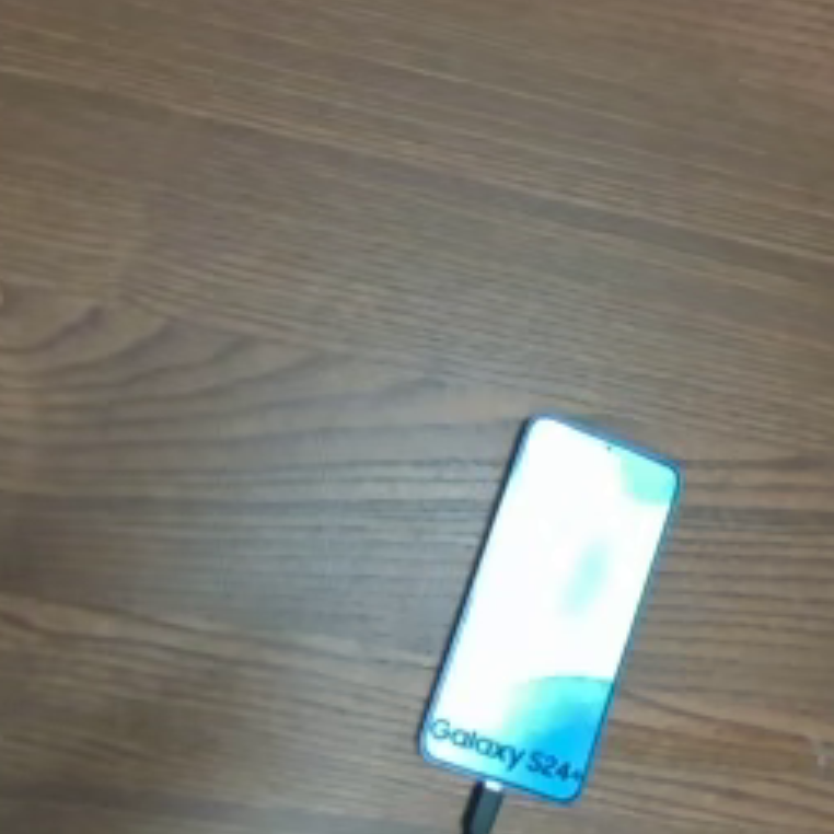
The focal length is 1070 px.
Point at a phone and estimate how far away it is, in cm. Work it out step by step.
Position in the image: (513, 720)
Opposite edges: (496, 779), (608, 442)
Apparent size = √((608 - 496)² + (779 - 442)²) = 355 px
Actual size ≈ 15.4 cm
Depth = focal length · actual size / apparent size = 1070 · 15.4 / 355 = 46.4 cm
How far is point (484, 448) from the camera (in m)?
0.47
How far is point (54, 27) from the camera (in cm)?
44.0
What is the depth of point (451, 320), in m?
0.47
